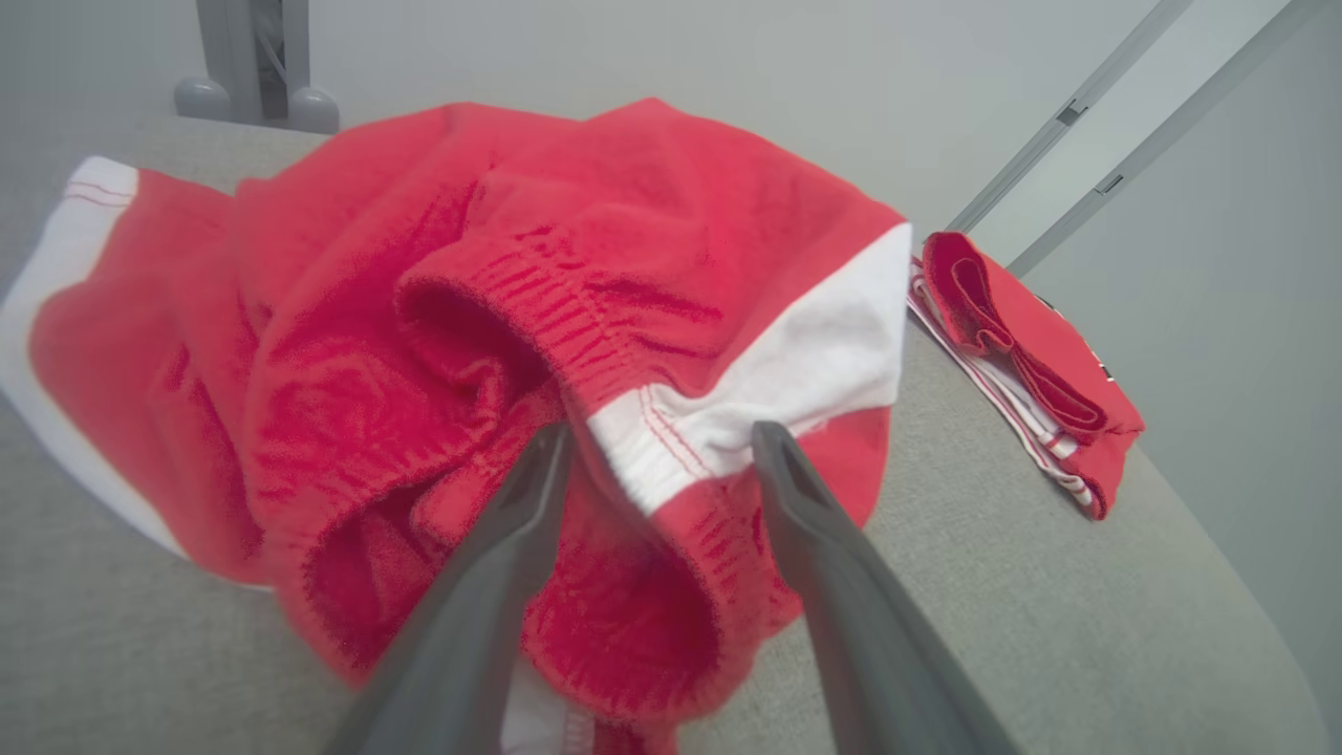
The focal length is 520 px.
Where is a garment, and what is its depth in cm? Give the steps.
Position in the image: (1018, 347)
Edges: (928, 238), (1121, 477)
Size in pixels = sqrt((1121 - 928)**2 + (477 - 238)**2) = 307 px
Real size ~ 18.3 cm
Distance = focal length * real size / size in pixels = 520 * 18.3 / 307 = 31.0 cm
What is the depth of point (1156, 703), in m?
0.211
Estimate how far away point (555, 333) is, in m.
0.096
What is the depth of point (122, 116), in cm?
19.0
